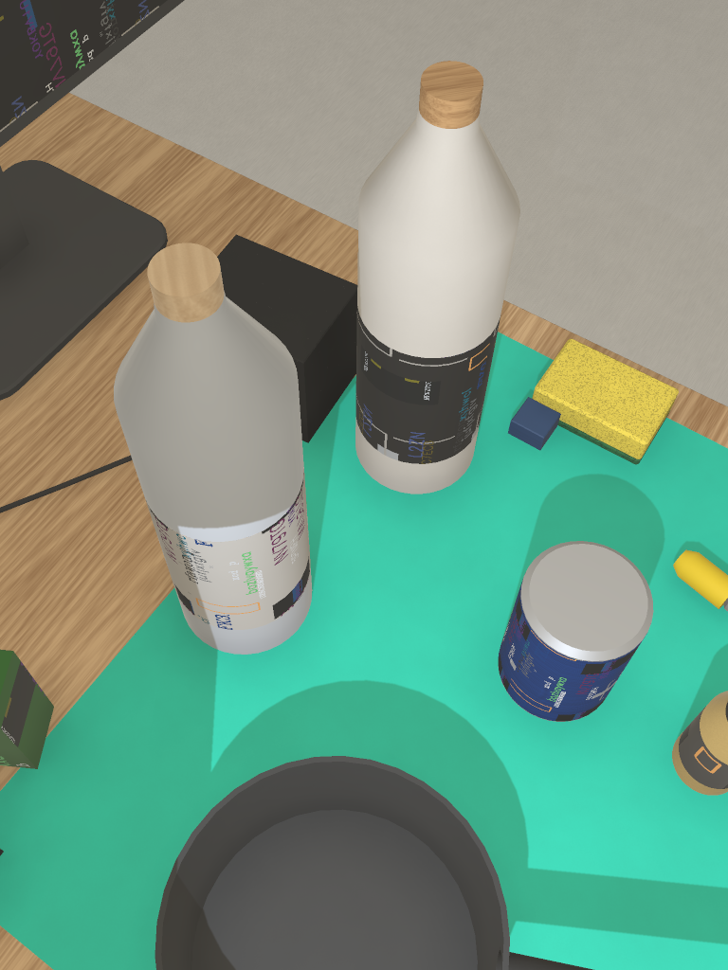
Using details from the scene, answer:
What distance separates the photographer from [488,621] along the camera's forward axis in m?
0.68

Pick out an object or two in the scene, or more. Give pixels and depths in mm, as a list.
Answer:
- block (534,423): 740 mm

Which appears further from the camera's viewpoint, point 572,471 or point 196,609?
point 572,471

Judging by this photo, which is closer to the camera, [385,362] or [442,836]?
[442,836]

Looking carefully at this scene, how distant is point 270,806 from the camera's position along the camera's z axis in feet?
1.87

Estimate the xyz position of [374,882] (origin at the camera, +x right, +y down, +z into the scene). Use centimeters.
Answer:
(0.6, 22.9, 58.7)

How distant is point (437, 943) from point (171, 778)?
18.4 centimetres

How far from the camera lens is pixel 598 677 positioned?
57.4cm

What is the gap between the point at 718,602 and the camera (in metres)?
0.67

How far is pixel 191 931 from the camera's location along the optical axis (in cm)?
55.8

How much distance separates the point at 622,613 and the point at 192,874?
270 mm

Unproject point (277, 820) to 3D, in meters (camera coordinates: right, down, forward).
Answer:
(-0.051, 0.198, 0.598)

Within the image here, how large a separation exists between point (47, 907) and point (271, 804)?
144 mm

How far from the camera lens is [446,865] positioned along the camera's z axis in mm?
588

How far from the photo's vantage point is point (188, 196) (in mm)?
882

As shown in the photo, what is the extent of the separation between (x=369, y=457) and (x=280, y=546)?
6.79 inches

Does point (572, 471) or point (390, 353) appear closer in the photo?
point (390, 353)

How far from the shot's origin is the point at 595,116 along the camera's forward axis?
232.7cm
